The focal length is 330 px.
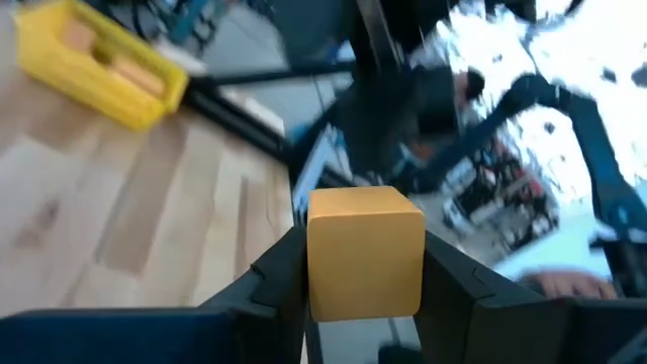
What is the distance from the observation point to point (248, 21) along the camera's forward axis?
3.003 m

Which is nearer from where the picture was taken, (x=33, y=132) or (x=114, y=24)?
(x=33, y=132)

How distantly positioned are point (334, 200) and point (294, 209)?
1.413 ft

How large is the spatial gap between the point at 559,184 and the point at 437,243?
13.889 feet

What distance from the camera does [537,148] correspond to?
12.019 feet

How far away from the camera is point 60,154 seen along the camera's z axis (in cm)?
30.0

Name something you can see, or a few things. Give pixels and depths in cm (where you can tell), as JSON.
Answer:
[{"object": "orange cube", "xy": [365, 252], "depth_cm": 8.1}, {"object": "yellow bin", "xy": [61, 46], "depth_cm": 32.0}, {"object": "orange blocks", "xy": [142, 78]}]

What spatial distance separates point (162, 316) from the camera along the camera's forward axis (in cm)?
3.4

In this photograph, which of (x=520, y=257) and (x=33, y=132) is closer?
(x=33, y=132)

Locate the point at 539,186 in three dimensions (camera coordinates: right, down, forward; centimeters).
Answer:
(235.9, 1.6, 359.3)

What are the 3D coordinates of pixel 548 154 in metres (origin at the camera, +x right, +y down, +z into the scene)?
(2.473, -0.344, 3.609)

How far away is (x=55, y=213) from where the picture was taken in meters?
0.263

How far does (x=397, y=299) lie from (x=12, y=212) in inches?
11.78

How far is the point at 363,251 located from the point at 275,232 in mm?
378

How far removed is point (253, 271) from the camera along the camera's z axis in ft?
0.237

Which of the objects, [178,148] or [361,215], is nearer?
[361,215]

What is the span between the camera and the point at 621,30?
2.522m

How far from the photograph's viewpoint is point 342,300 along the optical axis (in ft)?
0.267
